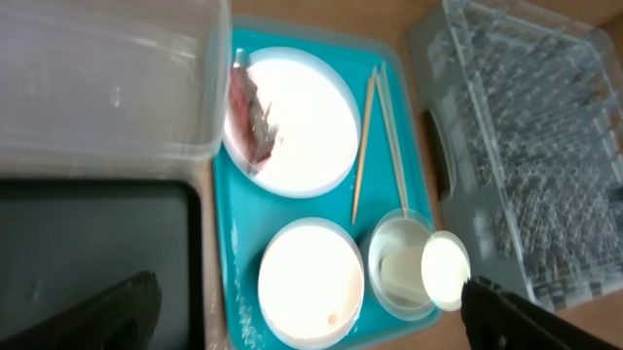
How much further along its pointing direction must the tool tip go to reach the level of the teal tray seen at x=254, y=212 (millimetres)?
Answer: The teal tray seen at x=254, y=212 is 239 mm ahead.
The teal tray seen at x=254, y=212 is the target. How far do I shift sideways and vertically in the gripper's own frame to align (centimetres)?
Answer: Move the gripper 6.7 cm left and 12.6 cm down.
